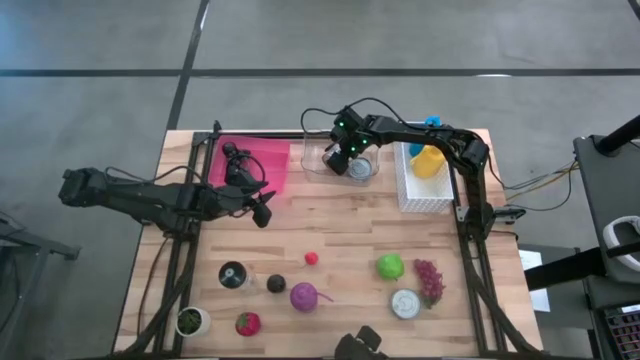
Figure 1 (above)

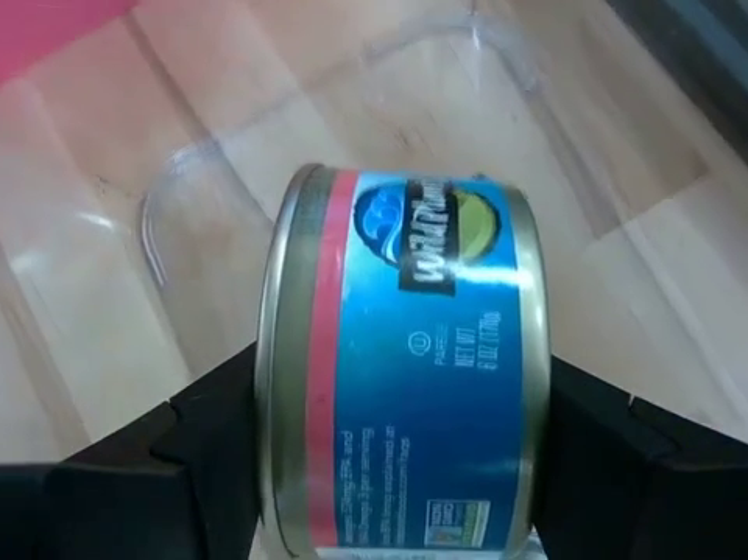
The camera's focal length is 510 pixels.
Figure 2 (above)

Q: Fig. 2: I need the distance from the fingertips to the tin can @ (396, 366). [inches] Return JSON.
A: {"result_in": 1.3}
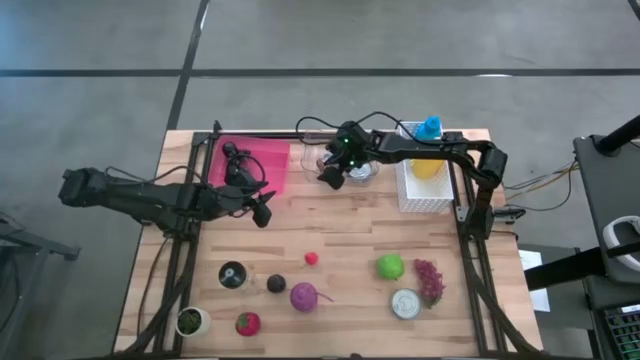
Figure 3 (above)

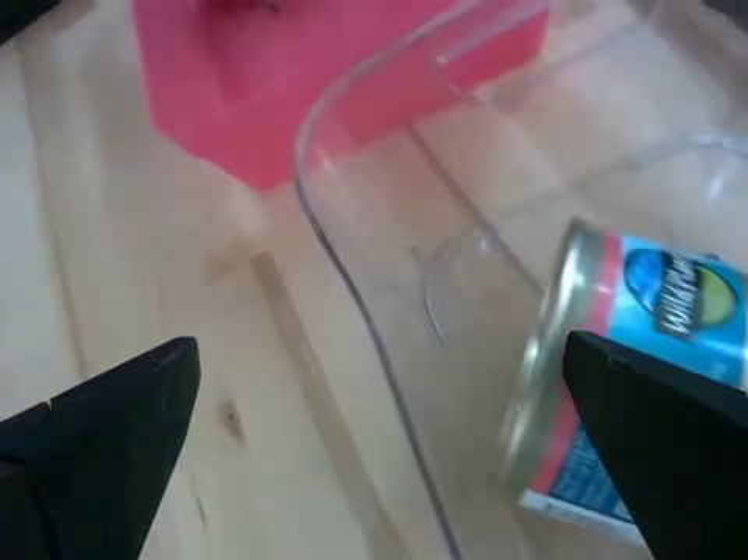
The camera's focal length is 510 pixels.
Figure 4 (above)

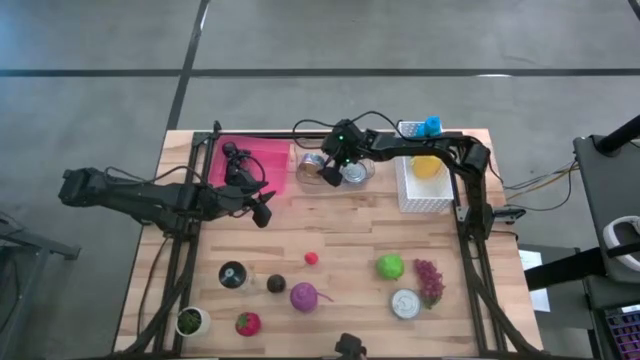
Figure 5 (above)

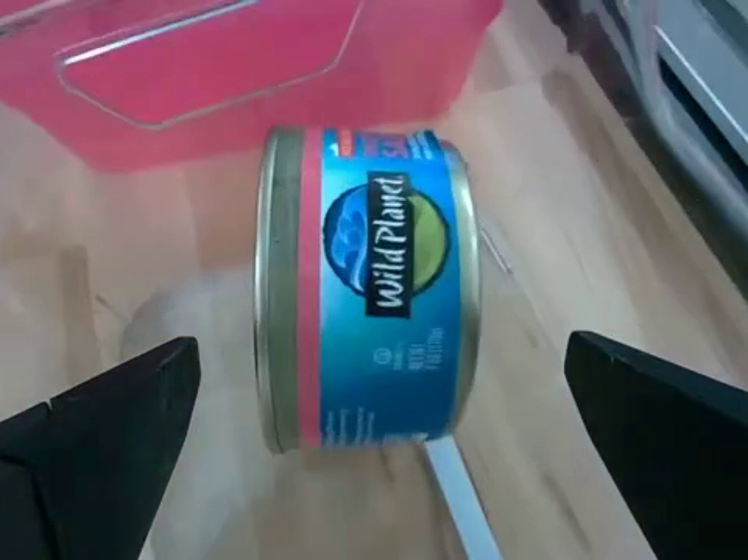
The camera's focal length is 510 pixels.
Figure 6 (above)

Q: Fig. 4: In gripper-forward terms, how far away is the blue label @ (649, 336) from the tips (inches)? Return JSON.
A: {"result_in": 0.2}
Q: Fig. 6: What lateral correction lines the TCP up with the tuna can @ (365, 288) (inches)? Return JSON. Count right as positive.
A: {"right_in": -0.3}
